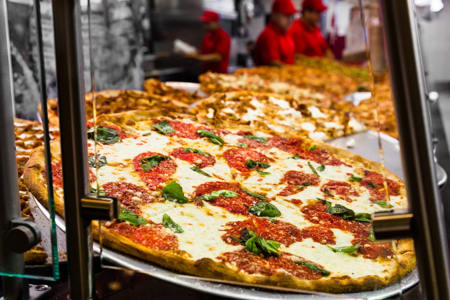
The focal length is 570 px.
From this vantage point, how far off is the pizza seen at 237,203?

Approximately 0.766 m

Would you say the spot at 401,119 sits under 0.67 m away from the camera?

Yes

